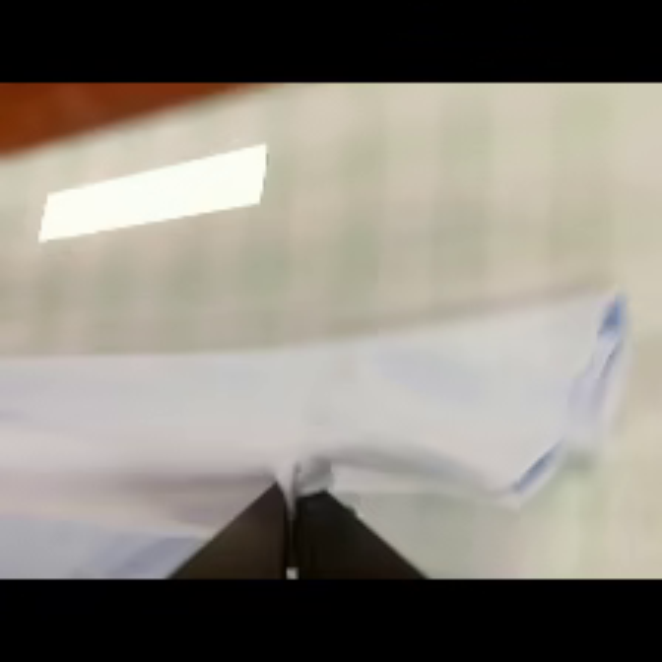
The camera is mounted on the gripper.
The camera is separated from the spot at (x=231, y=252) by 22.8 inches.
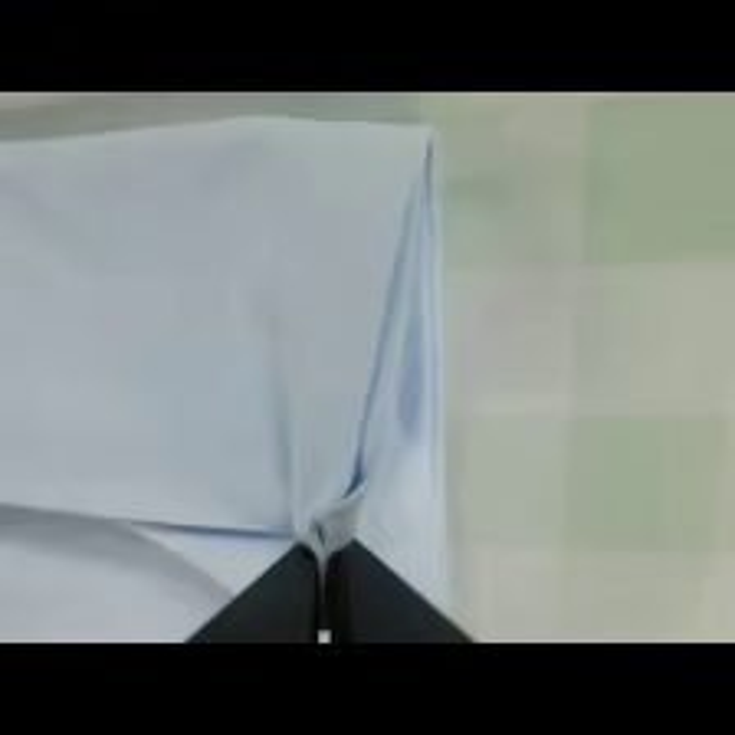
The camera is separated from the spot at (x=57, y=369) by 8.7 inches.
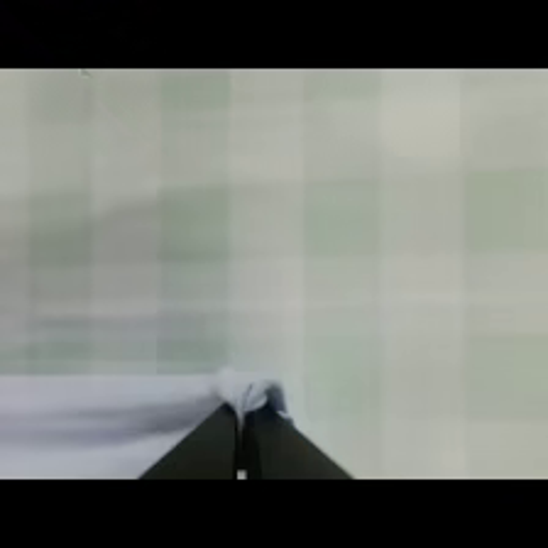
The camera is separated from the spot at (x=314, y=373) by 11.3 inches.
